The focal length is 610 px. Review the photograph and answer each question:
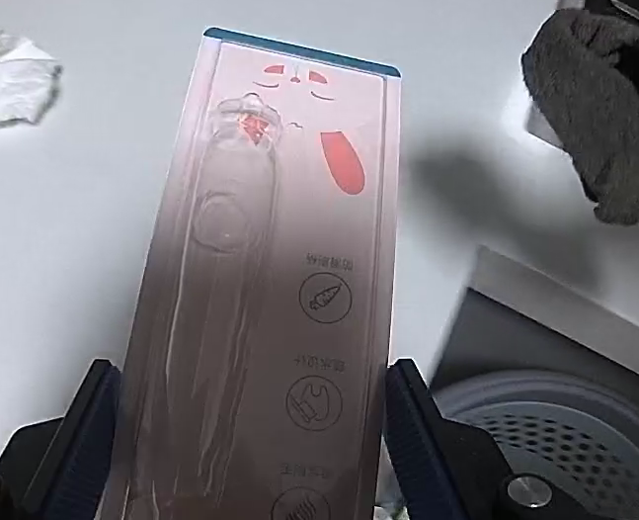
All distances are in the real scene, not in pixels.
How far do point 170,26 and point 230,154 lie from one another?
24.5cm

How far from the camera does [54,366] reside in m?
0.218

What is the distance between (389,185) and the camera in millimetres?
141

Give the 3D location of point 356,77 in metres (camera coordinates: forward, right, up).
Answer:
(0.150, 0.010, 0.046)

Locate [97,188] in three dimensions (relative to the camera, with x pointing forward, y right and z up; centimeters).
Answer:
(26.6, -10.3, 3.3)

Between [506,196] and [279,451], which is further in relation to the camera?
[506,196]

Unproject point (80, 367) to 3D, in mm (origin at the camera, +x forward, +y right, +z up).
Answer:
(220, -92, -43)

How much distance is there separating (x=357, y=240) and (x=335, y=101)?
1.45 inches

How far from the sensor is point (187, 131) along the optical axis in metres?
0.134

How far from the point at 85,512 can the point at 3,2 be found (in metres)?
0.362

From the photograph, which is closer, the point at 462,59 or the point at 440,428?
the point at 440,428

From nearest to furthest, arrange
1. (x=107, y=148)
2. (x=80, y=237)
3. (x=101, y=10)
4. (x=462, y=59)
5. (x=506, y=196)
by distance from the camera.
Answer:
(x=80, y=237)
(x=107, y=148)
(x=506, y=196)
(x=101, y=10)
(x=462, y=59)

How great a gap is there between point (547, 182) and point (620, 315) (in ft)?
0.280

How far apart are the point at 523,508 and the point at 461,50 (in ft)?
1.144

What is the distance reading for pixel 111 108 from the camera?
0.965 feet

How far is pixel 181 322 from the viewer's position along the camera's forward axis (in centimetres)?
11.8

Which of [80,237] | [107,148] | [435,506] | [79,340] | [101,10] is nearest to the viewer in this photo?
[435,506]

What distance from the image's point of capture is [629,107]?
0.478 ft

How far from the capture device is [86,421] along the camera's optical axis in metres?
0.093

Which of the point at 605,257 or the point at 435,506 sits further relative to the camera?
the point at 605,257

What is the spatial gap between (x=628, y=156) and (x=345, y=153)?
0.261ft

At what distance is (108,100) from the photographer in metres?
0.297

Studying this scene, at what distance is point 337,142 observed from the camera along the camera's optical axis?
0.467 ft
